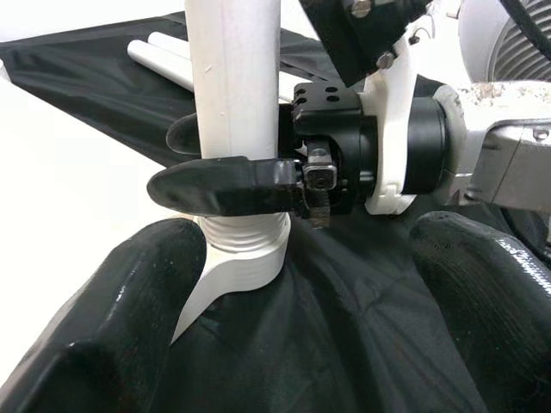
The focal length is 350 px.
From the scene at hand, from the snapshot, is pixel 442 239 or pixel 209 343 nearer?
pixel 442 239

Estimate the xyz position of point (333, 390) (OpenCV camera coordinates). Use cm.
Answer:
(2.8, 9.3, 17.4)

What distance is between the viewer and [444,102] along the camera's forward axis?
152 millimetres

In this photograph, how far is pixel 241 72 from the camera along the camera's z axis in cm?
13.5

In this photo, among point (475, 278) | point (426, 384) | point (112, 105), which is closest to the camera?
point (475, 278)

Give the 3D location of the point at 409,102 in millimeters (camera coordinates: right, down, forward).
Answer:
(51, -40, 137)

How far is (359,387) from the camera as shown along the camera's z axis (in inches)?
6.95

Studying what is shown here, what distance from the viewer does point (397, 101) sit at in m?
0.135

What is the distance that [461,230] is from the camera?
79 mm

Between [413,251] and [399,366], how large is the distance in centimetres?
11.5

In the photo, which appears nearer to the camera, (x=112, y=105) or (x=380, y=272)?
(x=380, y=272)

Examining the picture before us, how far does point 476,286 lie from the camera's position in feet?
0.234

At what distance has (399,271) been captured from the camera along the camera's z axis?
0.748ft

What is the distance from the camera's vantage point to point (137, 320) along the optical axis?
63 millimetres

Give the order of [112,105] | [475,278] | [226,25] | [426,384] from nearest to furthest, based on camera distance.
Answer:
1. [475,278]
2. [226,25]
3. [426,384]
4. [112,105]

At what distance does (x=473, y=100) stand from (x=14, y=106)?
0.362 metres

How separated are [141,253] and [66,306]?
1.6 cm

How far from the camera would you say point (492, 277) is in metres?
0.068

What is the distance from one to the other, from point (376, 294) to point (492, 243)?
0.151 metres

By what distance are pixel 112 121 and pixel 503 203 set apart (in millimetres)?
324

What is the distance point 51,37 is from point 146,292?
0.560 m

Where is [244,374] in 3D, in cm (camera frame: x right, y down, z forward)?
(-1.7, 8.6, 17.7)
